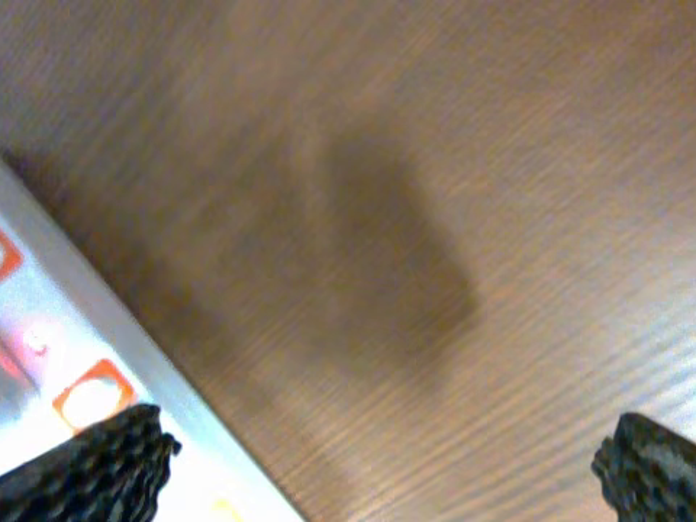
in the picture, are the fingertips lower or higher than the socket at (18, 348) Lower
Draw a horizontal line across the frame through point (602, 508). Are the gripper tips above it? Yes
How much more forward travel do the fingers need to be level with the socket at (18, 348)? 1.8 in
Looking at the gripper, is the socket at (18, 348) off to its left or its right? Left
